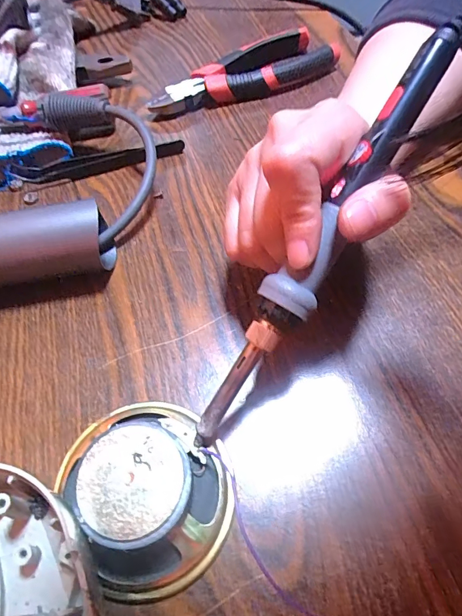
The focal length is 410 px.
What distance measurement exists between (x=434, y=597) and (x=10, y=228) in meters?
0.245

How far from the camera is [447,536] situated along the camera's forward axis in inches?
6.16

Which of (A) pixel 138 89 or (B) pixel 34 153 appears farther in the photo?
(A) pixel 138 89

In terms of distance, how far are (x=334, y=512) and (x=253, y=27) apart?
0.437m

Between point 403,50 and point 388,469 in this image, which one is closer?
point 388,469

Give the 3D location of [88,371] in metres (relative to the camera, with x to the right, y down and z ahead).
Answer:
(-0.071, 0.032, 0.199)

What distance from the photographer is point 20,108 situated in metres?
0.289

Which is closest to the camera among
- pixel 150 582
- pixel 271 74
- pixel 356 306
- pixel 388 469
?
pixel 150 582

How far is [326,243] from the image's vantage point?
0.160 metres

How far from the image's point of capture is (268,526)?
0.520ft

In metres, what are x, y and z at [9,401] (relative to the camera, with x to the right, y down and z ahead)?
(-0.107, 0.045, 0.191)

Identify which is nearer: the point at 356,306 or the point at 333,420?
the point at 333,420

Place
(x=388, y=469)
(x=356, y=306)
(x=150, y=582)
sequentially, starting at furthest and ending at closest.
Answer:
(x=356, y=306) → (x=388, y=469) → (x=150, y=582)

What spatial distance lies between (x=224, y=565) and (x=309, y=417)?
6.9cm

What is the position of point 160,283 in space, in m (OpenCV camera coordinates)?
(-0.040, -0.013, 0.229)

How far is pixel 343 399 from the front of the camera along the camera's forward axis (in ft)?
0.621

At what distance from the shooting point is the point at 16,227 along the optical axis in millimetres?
210

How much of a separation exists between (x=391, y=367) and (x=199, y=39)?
14.19 inches

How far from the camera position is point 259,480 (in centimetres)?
16.9

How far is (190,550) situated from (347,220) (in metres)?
0.135

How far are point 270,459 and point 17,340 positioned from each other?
0.466ft

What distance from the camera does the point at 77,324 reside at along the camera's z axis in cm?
21.5

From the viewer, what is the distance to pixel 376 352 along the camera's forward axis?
20.2cm
